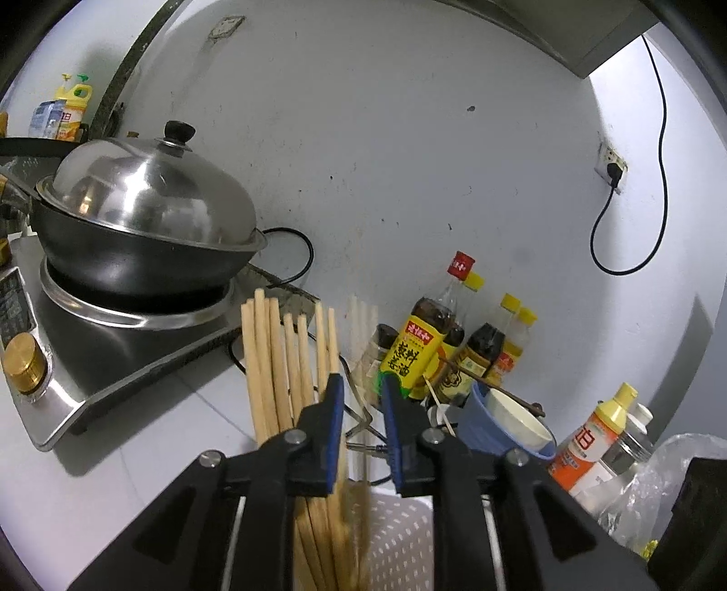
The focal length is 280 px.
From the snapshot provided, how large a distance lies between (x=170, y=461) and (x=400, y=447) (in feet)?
0.739

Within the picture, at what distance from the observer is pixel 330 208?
18.82 inches

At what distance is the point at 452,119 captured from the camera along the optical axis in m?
0.404

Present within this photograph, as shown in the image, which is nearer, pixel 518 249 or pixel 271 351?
pixel 271 351

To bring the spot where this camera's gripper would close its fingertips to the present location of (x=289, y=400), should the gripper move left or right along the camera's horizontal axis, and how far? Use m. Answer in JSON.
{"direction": "left", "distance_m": 0.030}

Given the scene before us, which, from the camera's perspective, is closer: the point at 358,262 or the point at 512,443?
the point at 512,443

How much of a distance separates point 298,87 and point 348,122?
14.7cm

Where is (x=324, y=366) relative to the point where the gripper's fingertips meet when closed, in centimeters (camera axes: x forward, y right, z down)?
(0.8, -1.8, -0.6)

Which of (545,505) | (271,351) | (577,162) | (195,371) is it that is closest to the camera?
(545,505)

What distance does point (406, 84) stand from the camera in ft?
1.301

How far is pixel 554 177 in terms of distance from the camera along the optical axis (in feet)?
1.295

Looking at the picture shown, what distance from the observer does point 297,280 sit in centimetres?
51.7

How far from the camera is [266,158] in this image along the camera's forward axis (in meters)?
0.470

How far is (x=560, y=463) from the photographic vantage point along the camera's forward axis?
0.792 feet

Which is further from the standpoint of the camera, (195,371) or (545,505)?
(195,371)

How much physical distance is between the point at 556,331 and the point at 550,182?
0.969ft

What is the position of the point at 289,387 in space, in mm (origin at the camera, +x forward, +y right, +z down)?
(114, -30, 33)

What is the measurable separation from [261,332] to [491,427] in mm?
285

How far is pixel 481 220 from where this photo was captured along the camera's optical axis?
0.442m

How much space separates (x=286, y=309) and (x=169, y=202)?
0.345 metres

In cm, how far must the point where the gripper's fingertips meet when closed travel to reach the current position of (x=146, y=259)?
18.5

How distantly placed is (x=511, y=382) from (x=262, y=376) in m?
0.540

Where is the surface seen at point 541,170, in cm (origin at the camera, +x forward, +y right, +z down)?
(39.7, 34.4, -26.5)

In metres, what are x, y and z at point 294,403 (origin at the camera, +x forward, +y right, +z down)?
(0.113, -0.028, 0.040)

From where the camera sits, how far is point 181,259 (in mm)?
190

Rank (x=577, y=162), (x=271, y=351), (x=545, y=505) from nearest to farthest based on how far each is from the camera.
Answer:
1. (x=545, y=505)
2. (x=271, y=351)
3. (x=577, y=162)

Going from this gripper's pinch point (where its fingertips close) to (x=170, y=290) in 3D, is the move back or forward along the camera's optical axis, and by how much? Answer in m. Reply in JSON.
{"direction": "forward", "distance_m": 0.081}
